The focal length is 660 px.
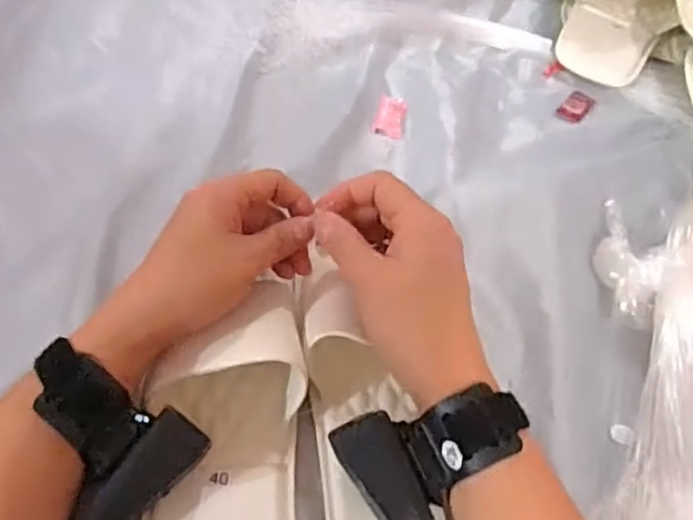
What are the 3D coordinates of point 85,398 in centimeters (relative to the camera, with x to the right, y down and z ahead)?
(-13.0, 6.9, 32.0)

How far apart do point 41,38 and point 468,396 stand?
0.47 m

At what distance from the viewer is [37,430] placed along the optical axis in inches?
12.06

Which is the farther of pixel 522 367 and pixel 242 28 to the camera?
pixel 242 28

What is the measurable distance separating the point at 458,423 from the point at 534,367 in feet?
0.42

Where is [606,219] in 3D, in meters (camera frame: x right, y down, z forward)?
(0.193, -0.032, 0.514)

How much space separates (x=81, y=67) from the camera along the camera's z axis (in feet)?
1.78

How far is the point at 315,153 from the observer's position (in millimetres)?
519

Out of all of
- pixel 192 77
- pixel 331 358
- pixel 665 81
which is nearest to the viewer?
pixel 331 358

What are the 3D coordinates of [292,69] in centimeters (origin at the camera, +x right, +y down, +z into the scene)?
(-4.8, -16.9, 56.9)

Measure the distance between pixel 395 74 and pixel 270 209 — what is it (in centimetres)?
24.9

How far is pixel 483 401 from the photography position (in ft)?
1.10

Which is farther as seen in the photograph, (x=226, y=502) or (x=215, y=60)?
(x=215, y=60)

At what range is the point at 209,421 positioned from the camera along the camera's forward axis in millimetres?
384

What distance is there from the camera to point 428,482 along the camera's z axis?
1.135ft

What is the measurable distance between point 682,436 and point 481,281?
14.2cm

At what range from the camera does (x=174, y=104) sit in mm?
535

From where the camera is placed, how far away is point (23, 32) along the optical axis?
548 millimetres

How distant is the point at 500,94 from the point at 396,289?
322 mm

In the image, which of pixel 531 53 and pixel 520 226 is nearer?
pixel 520 226

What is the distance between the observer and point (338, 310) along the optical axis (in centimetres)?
40.1

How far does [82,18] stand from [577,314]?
491mm

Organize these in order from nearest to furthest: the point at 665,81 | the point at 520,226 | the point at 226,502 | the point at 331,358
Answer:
the point at 226,502
the point at 331,358
the point at 520,226
the point at 665,81
